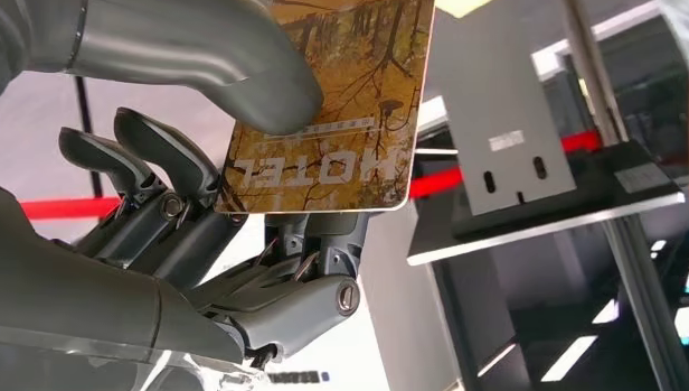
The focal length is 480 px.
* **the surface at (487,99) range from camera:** 105.7 cm.
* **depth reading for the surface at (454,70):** 109.8 cm.
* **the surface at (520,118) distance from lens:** 102.2 cm.
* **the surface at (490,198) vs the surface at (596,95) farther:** The surface at (596,95).
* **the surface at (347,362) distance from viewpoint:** 299.4 cm.
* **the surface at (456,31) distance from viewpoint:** 110.8 cm.
